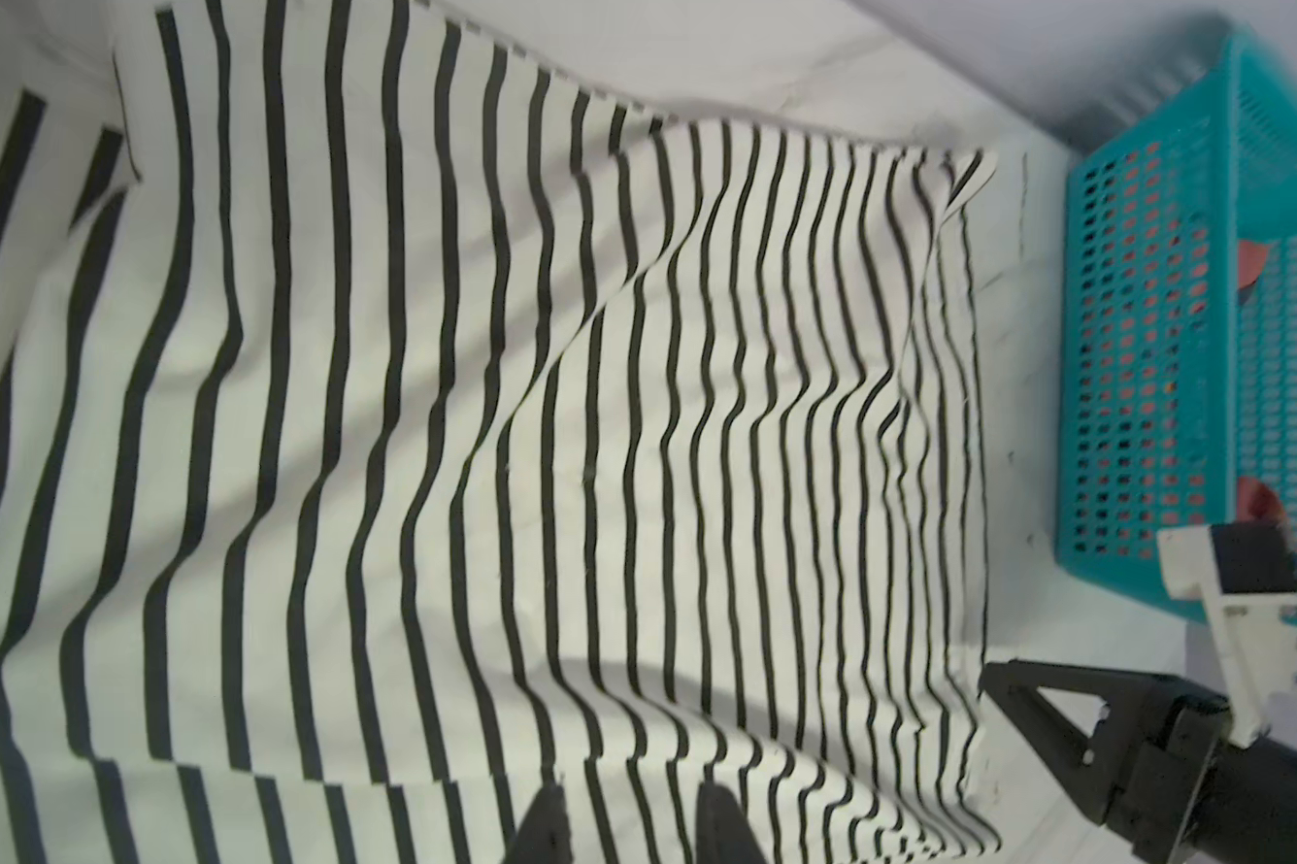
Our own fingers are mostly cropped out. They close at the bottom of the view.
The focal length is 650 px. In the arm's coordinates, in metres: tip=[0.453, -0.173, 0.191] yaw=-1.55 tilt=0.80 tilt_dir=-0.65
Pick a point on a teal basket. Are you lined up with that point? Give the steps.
Teal basket: at (1212, 378)
Where the gripper would land if lowered vertically: (401, 658)
Error right in the picture ≈ 0.416 m
Error up in the picture ≈ 0.122 m
Picture right, in the arm's axes = (cos(yaw), sin(yaw)) = (cos(-1.55), sin(-1.55)) = (0.021, -1.000)
Picture up, in the arm's axes = (-sin(yaw), cos(yaw)) = (1.000, 0.021)
Move = error right × picture right + error up × picture up = 0.416 × (0.021, -1.000) + 0.122 × (1.000, 0.021) = (0.131, -0.413) m
New position = tip + move = (0.453, -0.173) + (0.131, -0.413) = (0.584, -0.586) m
Distance to move = √(0.131² + (-0.413)²) = 0.433 m
Lined up (within 0.02 m)? 0.433 ≥ 0.02, so no
